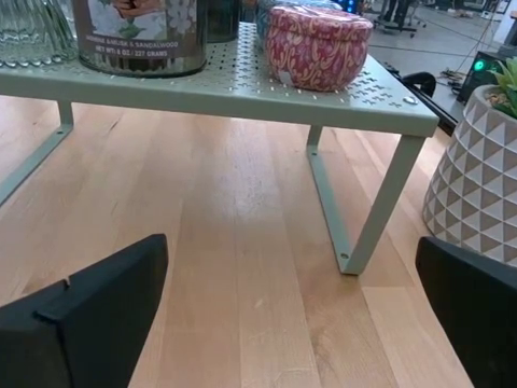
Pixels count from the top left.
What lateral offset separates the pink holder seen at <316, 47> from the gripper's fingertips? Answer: Right 1.7 cm
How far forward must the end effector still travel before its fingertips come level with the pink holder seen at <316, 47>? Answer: ~10.8 cm
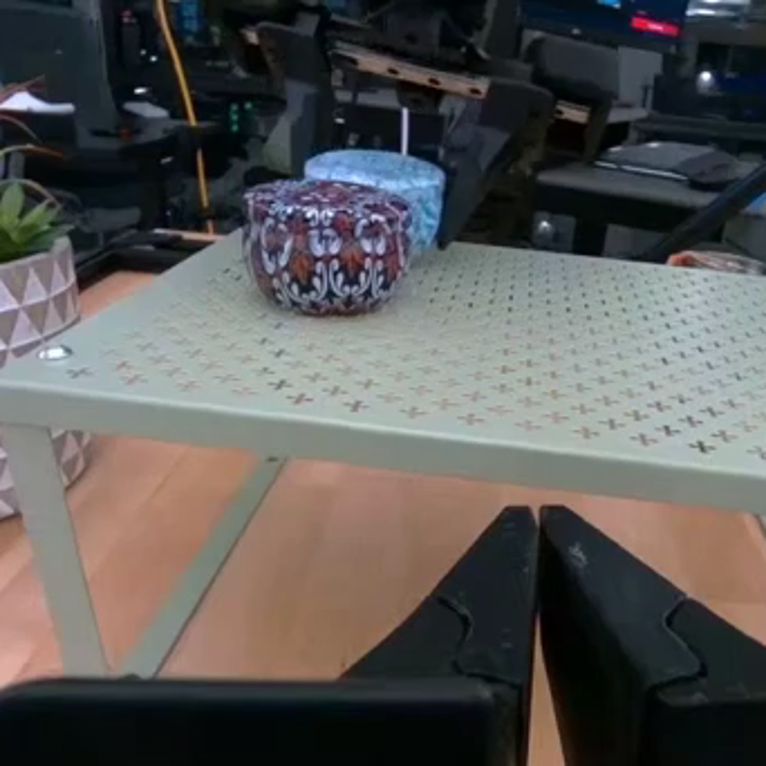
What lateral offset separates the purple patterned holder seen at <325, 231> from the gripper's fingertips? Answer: Left 5.5 cm
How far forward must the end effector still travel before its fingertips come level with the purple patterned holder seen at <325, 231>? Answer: ~14.5 cm
